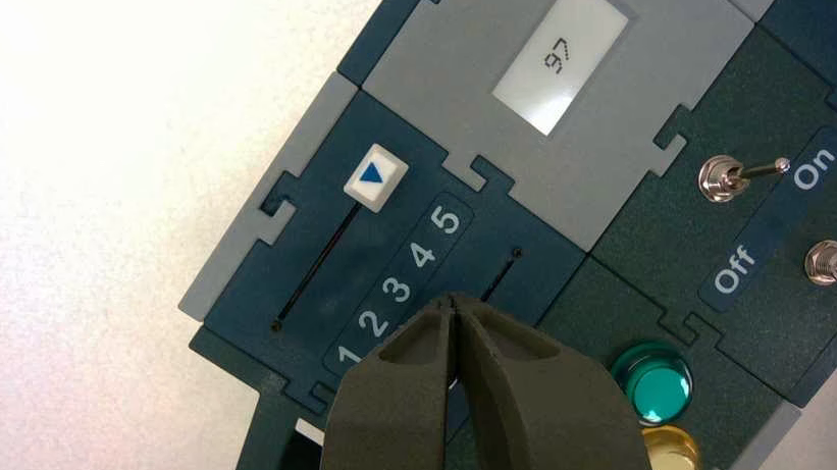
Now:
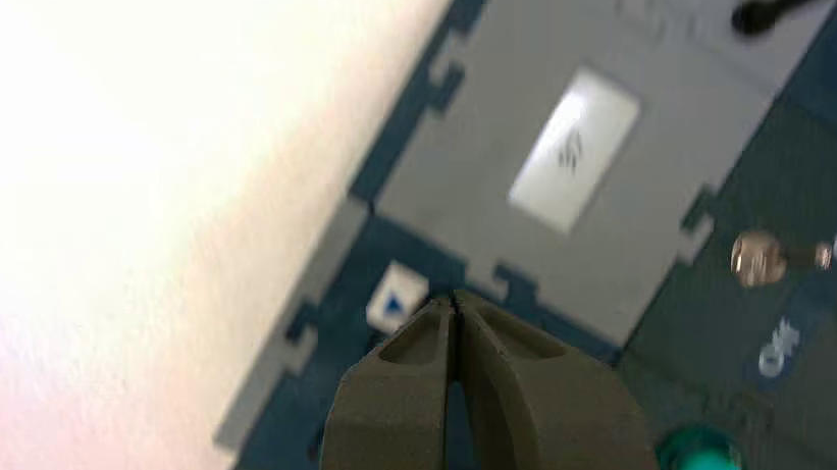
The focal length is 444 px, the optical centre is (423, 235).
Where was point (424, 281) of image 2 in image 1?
[405, 163]
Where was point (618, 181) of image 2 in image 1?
[599, 89]
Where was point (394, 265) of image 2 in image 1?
[376, 146]
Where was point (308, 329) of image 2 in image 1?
[285, 202]
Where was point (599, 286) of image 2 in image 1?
[573, 190]
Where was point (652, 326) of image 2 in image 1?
[620, 234]
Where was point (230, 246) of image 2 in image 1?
[217, 113]
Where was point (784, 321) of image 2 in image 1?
[742, 243]
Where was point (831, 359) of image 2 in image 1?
[780, 283]
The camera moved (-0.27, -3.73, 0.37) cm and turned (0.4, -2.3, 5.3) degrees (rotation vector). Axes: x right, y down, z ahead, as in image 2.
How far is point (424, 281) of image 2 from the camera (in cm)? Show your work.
Match in image 1: (405, 163)
Lens distortion: small
With the camera's turn undone = (405, 163) rotated by (-0.4, 2.3, -5.3) degrees = (416, 167)
Shift in y = 167 - 281 = -114 px
Pixels from centre = 167 - 235 = -68 px
Depth = (focal length × move down - pixels from centre × move ahead) / shift = (444 × (-3.73) - (-68) × 0.37) / (-114) = (-1656.12 - (-25.16)) / (-114) = -1630.96 / (-114) = 14.3 cm
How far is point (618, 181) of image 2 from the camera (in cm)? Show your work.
Match in image 1: (599, 89)
Lens distortion: small
With the camera's turn undone = (599, 89) rotated by (-0.4, 2.3, -5.3) degrees = (605, 73)
Shift in y = 73 - 181 = -108 px
Pixels from centre = 73 - 235 = -162 px
Depth = (focal length × move down - pixels from centre × move ahead) / shift = (444 × (-3.73) - (-162) × 0.37) / (-108) = (-1656.12 - (-59.94)) / (-108) = -1596.18 / (-108) = 14.8 cm
